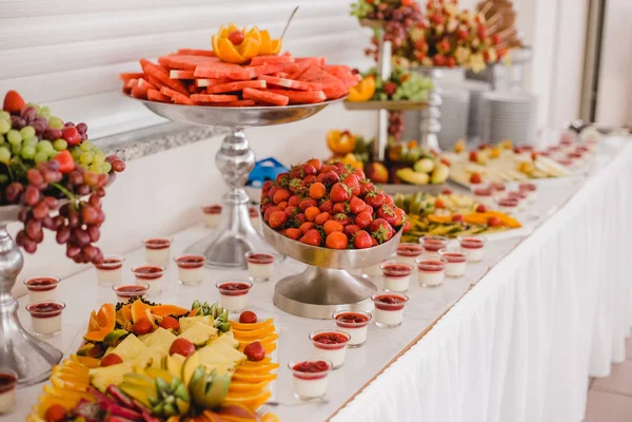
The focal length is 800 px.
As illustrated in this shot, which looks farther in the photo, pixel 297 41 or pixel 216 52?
pixel 297 41

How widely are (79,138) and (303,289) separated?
0.60 m

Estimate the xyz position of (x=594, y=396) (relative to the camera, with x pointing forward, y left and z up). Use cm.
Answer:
(284, -99, -66)

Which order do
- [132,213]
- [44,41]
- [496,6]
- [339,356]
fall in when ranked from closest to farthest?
[339,356]
[44,41]
[132,213]
[496,6]

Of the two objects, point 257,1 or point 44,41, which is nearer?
point 44,41

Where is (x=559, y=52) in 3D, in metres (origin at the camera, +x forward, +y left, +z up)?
(5.86, -1.80, 1.17)

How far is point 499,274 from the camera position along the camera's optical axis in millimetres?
1875

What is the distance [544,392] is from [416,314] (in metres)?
0.73

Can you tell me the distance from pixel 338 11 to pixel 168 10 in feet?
3.33

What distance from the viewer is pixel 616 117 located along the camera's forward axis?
6.12 m

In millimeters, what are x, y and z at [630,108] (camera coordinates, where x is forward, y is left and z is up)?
(6105, -2414, 789)

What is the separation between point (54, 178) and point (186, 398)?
35 centimetres

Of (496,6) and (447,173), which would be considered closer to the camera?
(447,173)

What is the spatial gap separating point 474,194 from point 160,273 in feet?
4.03

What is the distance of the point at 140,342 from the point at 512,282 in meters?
1.00

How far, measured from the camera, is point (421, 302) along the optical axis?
1717 millimetres

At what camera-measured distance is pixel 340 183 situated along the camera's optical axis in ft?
5.08

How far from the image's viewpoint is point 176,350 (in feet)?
3.95

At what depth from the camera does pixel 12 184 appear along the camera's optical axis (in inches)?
43.3

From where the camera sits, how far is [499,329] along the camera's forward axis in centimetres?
185

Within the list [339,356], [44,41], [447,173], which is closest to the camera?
[339,356]

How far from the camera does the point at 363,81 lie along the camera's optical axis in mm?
2525

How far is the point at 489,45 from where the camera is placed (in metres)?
3.05
